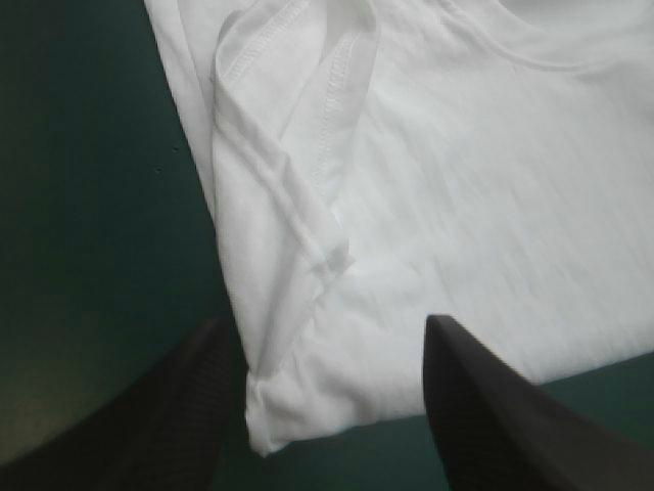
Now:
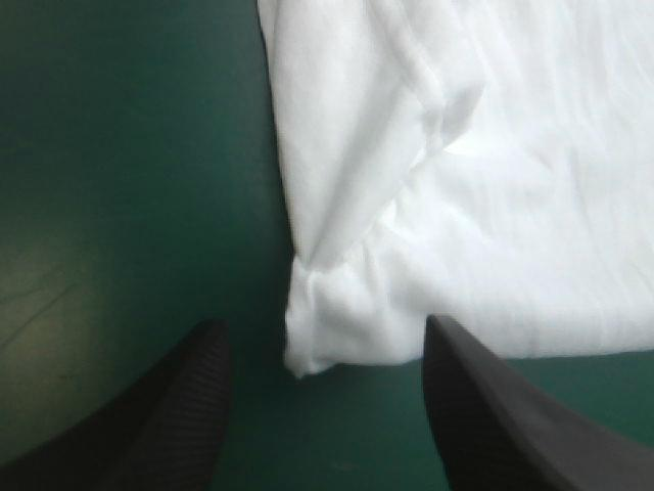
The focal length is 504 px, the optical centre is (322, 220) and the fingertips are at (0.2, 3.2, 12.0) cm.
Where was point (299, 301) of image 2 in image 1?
[252, 403]
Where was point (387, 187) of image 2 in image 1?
[297, 317]
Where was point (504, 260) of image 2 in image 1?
[396, 346]
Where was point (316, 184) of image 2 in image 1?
[254, 319]
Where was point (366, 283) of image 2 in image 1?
[297, 382]
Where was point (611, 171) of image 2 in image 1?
[465, 267]
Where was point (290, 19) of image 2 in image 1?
[224, 214]
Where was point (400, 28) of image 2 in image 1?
[291, 214]
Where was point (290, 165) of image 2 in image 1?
[236, 308]
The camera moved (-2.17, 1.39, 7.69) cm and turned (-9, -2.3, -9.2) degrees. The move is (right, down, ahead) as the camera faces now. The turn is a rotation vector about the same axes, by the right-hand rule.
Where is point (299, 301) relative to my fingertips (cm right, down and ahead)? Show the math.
Same point in image 1: (252, 403)
Lens distortion: small
Without the rotation = (252, 403) rotated by (9, 2.3, 9.2) degrees = (254, 306)
Parallax in x = 254 − 299 = -45 px
Pixels from centre = 254 − 322 = -68 px
Depth = (focal length × move right − pixels from centre × move ahead) / parallax = (504 × (-2.17) − (-68) × 7.69) / (-45) = (-1093.68 − (-522.92)) / (-45) = -570.76 / (-45) = 12.7 cm
Right of the camera = (x − centre x) × depth / focal length = (299 − 322) × 12.7 / 504 = -0.6 cm
Down from the camera = (y − centre y) × depth / focal length = (301 − 220) × 12.7 / 504 = 2.0 cm
Offset = (right, down, depth) − fingertips = (-0.6, 2.0, 12.7) − (0.2, 3.2, 12.0) = (-0.8, -1.2, 0.7) cm
Is that point where the fingertips would close? maybe
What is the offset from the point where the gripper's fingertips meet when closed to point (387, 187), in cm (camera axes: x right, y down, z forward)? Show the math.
Same point in image 1: (297, 317)
Lens distortion: small
Without the rotation = (297, 317) rotated by (9, 2.3, 9.2) degrees = (309, 233)
Parallax in x = 309 − 387 = -78 px
Pixels from centre = 309 − 322 = -13 px
Depth = (focal length × move right − pixels from centre × move ahead) / parallax = (504 × (-2.17) − (-13) × 7.69) / (-78) = (-1093.68 − (-99.97)) / (-78) = -993.71 / (-78) = 12.7 cm
Right of the camera = (x − centre x) × depth / focal length = (387 − 322) × 12.7 / 504 = 1.6 cm
Down from the camera = (y − centre y) × depth / focal length = (187 − 220) × 12.7 / 504 = -0.8 cm
Offset = (right, down, depth) − fingertips = (1.6, -0.8, 12.7) − (0.2, 3.2, 12.0) = (1.4, -4.0, 0.7) cm
Is that point where the fingertips would close? no
